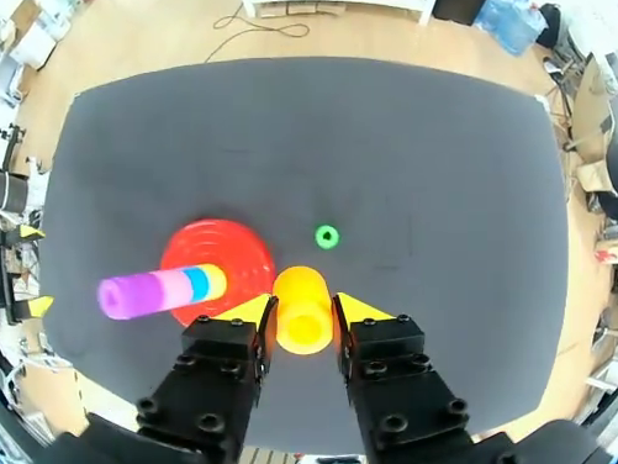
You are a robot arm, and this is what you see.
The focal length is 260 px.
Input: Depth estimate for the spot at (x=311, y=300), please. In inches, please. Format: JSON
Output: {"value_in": 4.9}
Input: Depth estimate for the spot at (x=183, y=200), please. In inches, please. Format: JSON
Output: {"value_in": 14.5}
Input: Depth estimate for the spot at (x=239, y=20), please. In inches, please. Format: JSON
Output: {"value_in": 47.4}
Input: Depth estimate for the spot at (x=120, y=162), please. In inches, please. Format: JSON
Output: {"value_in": 15.0}
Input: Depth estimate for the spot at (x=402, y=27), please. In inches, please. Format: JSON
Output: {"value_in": 43.5}
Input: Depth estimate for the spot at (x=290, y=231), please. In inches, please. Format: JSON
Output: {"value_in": 14.0}
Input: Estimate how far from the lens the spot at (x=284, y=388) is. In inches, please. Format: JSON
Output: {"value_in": 13.3}
